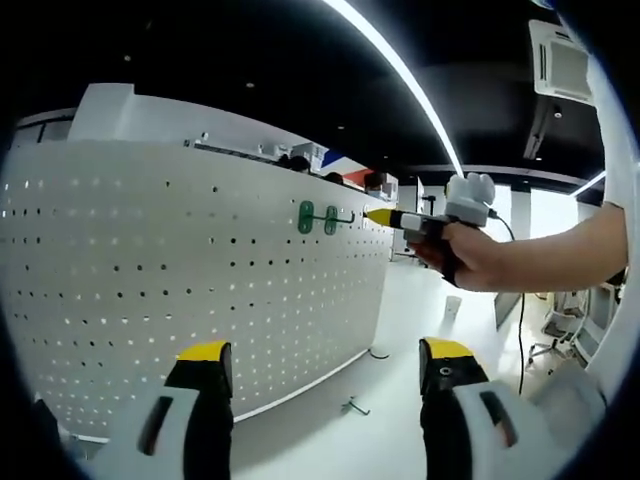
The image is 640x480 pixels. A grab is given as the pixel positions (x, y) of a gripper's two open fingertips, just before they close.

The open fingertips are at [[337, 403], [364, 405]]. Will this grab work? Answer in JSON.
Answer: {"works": false, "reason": "slips"}

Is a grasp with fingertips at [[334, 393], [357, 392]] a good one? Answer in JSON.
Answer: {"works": false, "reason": "misses"}

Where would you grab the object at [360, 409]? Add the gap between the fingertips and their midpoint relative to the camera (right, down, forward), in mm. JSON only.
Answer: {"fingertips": [[340, 416], [357, 393]], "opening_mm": 72, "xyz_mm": [46, 284, 295]}

